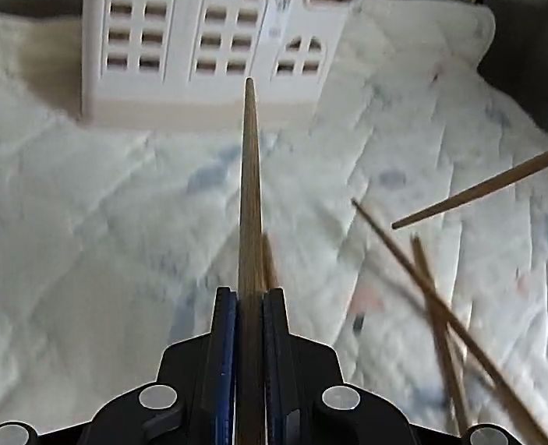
Input: What is the true 3D distance from the surface at <352, 174> to the surface at <280, 430>?
Output: ~29.0 centimeters
Input: Let me know whether the surface at <280, 430> is farther from the camera than 4.5 centimeters.
Output: yes
Input: Tell me the distance from the viewpoint to the surface at <428, 366>.
Output: ~24.2 centimeters
Input: How far away does the surface at <107, 268> sit from the point where this was shot?
Output: ~24.1 centimeters
